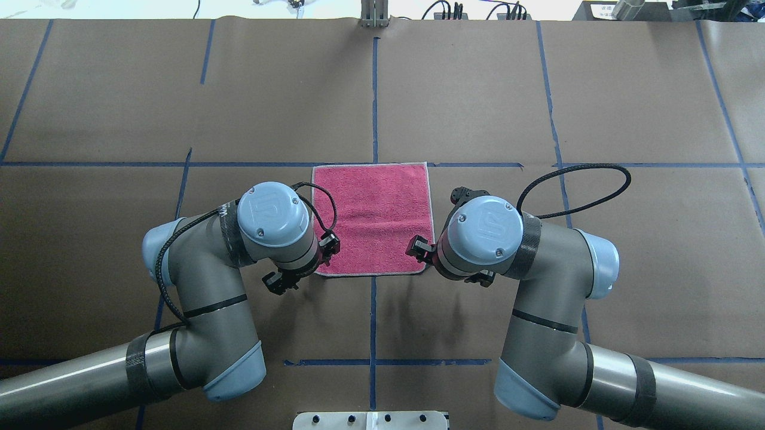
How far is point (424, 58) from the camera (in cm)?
99.5
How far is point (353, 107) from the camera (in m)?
0.945
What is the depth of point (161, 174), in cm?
88.8
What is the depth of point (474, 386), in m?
0.741
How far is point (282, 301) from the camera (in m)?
0.794
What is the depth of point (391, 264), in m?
0.818
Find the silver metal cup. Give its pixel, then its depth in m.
(624, 10), 1.079 m
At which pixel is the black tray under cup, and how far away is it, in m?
(588, 11), 1.103 m
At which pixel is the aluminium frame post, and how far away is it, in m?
(373, 13), 0.989 m
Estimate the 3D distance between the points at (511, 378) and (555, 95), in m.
0.723
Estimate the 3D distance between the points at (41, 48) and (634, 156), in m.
1.386
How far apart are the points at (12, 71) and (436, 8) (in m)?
1.062
